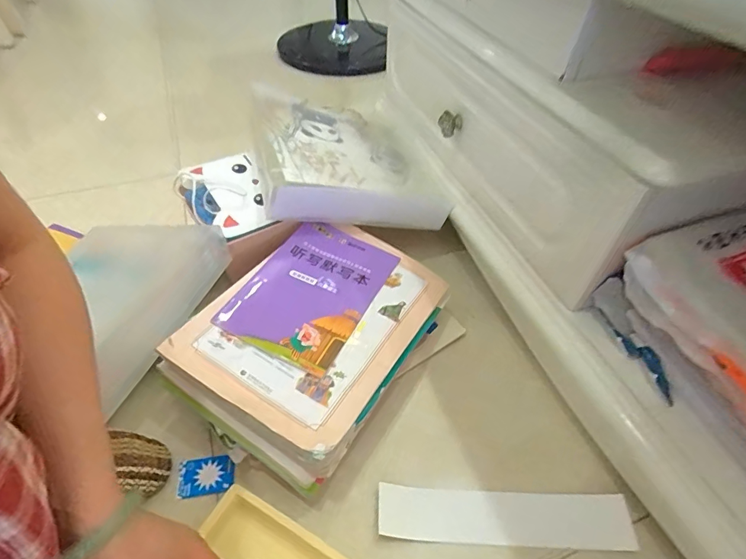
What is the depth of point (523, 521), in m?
0.42
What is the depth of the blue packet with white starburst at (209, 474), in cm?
45.6
